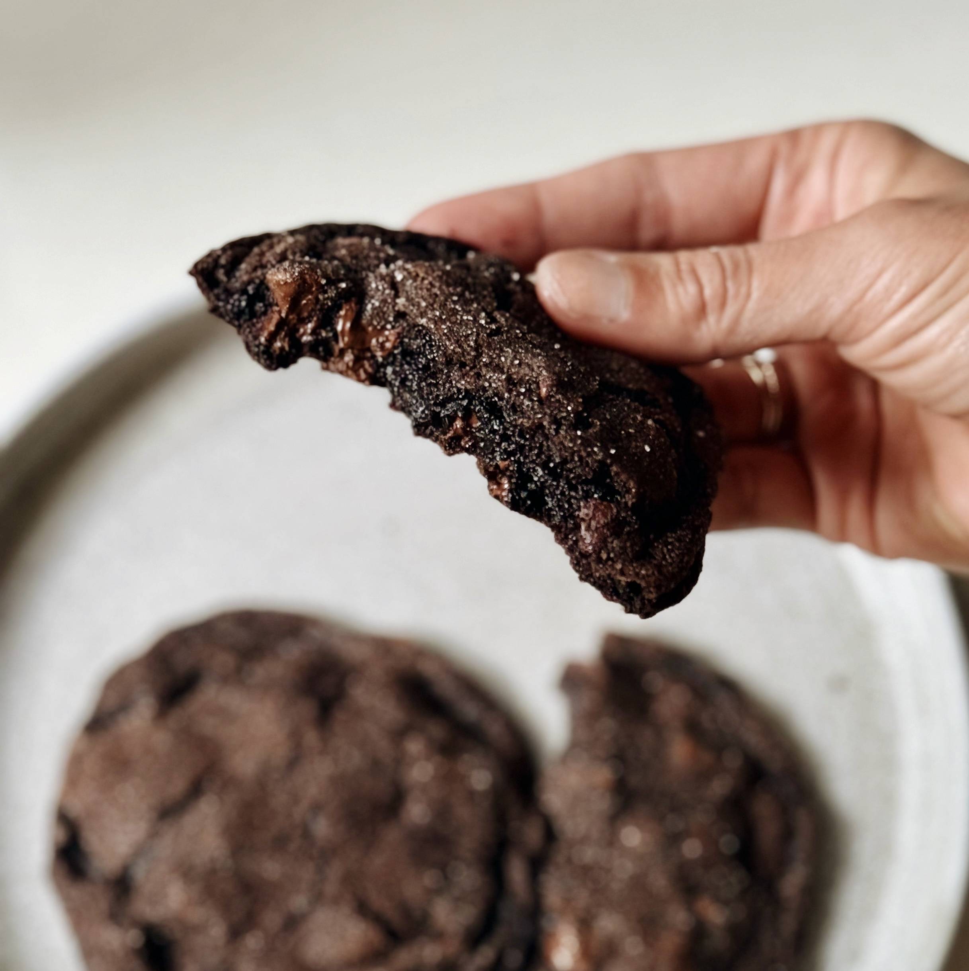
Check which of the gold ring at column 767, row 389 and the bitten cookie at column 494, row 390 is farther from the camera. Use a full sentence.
Out of the gold ring at column 767, row 389 and the bitten cookie at column 494, row 390, the one further from the camera is the gold ring.
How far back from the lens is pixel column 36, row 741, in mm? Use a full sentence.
In this image, the depth of pixel column 36, row 741 is roughly 323 millimetres.
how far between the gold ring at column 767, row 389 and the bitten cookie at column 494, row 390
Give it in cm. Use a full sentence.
The bitten cookie at column 494, row 390 lies at a distance from the gold ring at column 767, row 389 of about 10.2 centimetres.
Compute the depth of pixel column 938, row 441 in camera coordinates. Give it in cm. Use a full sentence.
Measured from the camera, pixel column 938, row 441 is 26.5 centimetres away.
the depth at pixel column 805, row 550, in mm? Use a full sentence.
Pixel column 805, row 550 is at a depth of 322 millimetres.
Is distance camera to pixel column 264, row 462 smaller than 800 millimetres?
yes
